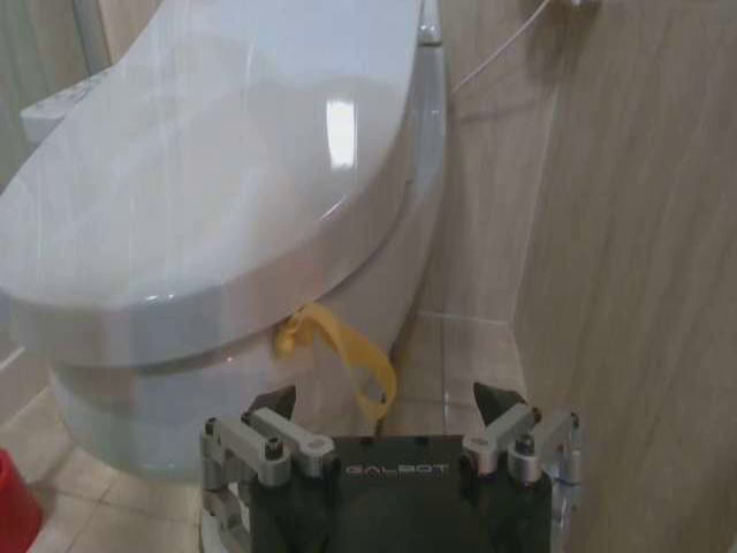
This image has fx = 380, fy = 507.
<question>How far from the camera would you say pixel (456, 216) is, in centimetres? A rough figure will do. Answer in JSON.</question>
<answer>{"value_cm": 84}</answer>
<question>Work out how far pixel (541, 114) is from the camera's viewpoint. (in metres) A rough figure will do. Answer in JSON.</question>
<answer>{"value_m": 0.74}</answer>
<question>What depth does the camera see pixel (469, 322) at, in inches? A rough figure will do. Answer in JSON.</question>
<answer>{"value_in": 37}</answer>
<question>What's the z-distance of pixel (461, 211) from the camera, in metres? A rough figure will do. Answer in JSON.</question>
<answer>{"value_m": 0.84}</answer>
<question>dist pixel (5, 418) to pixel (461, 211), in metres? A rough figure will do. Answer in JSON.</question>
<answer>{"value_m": 0.99}</answer>
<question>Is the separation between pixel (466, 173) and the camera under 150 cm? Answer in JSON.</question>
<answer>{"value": true}</answer>
